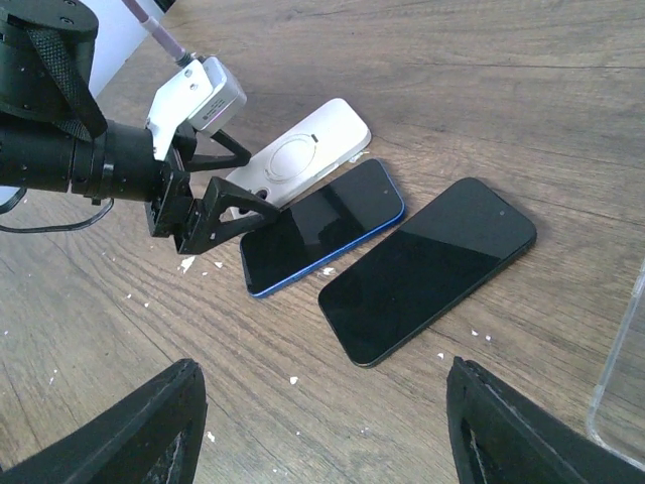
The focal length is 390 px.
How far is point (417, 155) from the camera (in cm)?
32.6
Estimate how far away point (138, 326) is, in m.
0.382
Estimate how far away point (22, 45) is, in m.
0.204
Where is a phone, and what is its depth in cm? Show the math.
Position in the image: (467, 234)
Edges: (336, 334), (508, 204)
Apparent span = sqrt((508 - 336)^2 + (334 - 204)^2) = 216 px
Real span: about 14.6 cm
Depth = focal length * real span / apparent span = 390 * 14.6 / 216 = 26.4 cm
